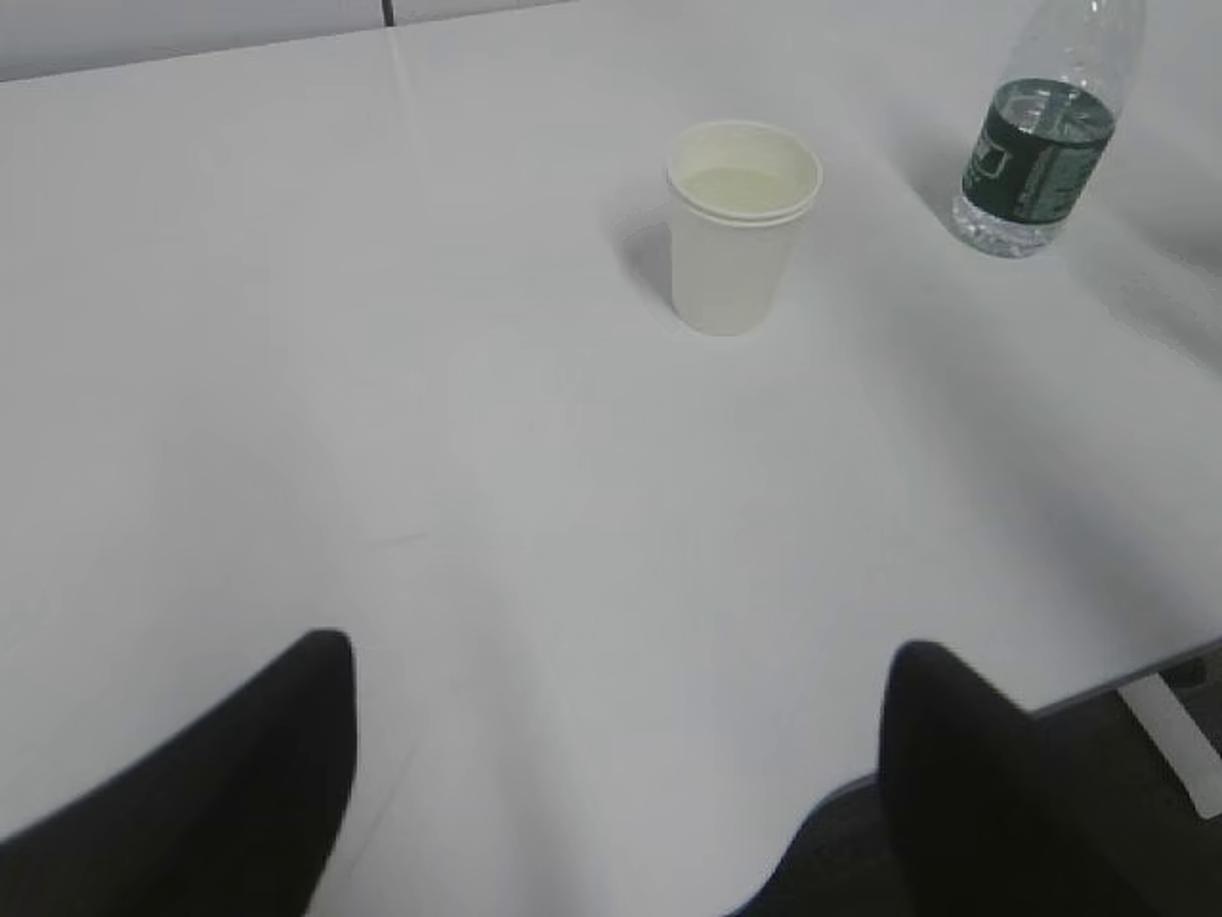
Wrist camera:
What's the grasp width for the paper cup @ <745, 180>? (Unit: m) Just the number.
0.057
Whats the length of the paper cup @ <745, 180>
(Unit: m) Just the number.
0.100
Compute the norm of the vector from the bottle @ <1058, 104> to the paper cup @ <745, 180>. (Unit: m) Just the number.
0.154
